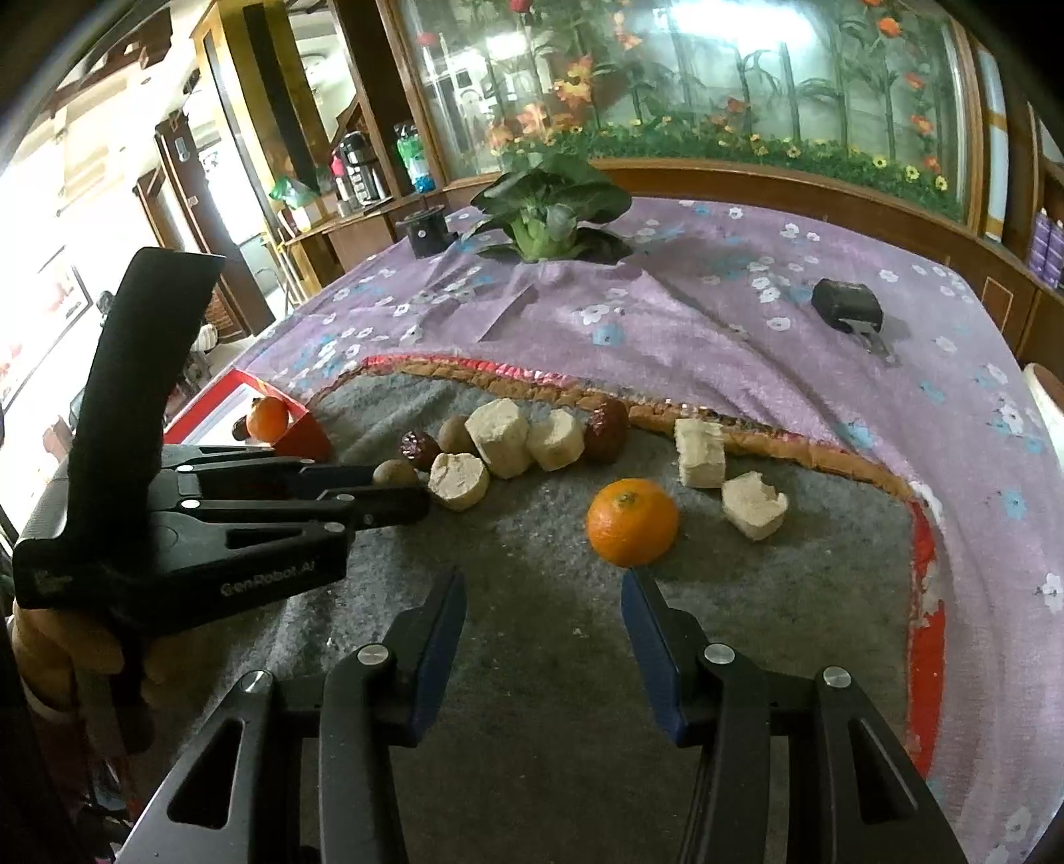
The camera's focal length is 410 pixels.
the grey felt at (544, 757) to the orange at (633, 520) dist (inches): 3.4
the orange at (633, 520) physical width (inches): 1.3
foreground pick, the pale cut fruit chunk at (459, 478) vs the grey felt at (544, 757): grey felt
